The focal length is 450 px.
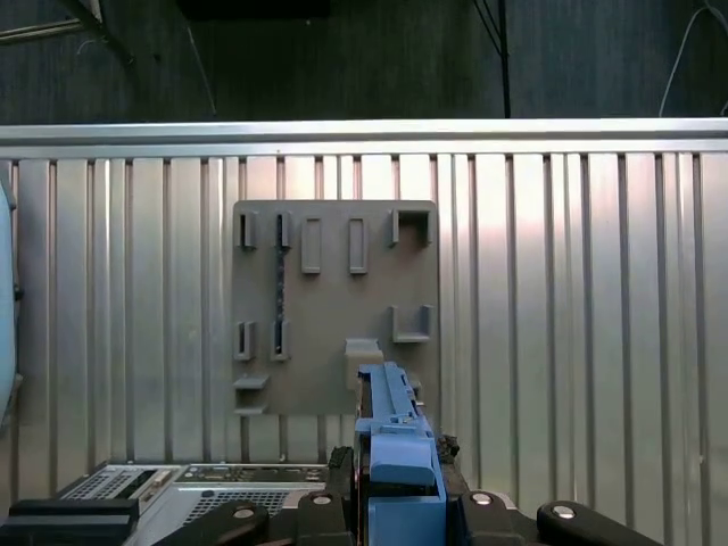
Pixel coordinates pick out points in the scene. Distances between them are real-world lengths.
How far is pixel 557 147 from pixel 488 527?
17.77 inches

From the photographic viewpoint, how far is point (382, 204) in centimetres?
45.5

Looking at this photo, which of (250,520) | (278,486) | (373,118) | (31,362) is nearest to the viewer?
(250,520)

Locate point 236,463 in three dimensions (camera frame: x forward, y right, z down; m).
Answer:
(0.456, -0.131, 0.189)

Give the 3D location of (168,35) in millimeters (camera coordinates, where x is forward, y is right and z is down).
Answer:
(1296, -568, -705)

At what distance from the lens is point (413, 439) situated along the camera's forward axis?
0.132 meters

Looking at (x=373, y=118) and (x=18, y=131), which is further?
(x=373, y=118)

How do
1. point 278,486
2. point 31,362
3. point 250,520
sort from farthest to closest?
1. point 31,362
2. point 278,486
3. point 250,520

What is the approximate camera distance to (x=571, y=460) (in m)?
0.462

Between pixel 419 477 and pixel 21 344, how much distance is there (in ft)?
1.643

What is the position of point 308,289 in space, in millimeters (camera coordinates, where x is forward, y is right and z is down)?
(454, -56, 11)

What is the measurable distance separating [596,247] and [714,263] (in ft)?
0.414

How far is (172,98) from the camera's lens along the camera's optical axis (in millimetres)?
1289

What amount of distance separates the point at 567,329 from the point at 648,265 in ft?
0.358

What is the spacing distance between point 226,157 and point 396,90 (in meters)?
0.948

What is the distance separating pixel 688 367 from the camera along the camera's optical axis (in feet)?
1.522

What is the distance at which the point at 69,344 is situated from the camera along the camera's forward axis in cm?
46.0

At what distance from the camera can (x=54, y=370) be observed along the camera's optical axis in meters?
0.460

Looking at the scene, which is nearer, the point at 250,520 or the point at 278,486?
the point at 250,520

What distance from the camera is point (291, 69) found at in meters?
1.289

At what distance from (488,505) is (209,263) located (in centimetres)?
40.8

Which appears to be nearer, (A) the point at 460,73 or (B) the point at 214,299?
(B) the point at 214,299

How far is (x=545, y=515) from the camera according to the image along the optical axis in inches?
4.05
